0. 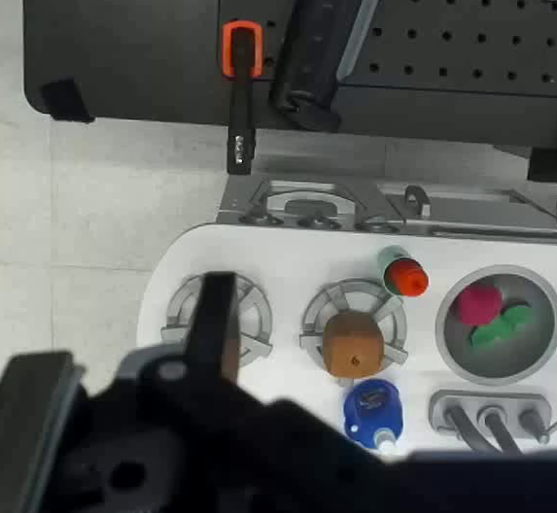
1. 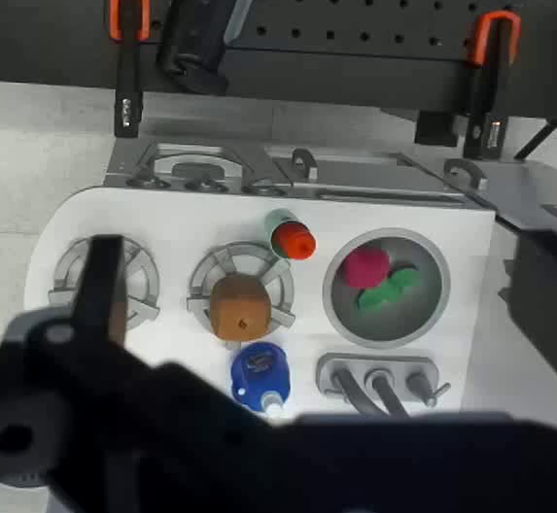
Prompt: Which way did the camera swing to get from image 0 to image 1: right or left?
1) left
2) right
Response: 2

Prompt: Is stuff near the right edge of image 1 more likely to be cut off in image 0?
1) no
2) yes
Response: 2

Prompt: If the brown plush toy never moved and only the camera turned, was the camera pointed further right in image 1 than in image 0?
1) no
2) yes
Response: 2

